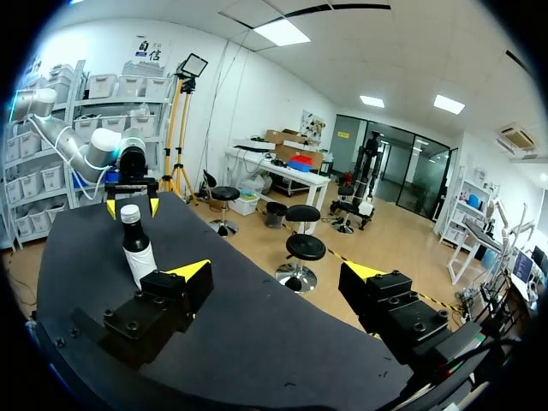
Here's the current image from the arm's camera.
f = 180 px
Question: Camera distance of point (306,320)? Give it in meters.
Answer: About 0.32m.

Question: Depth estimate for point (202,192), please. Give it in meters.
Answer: About 2.71m.

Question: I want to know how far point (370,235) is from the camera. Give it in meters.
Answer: About 2.59m.

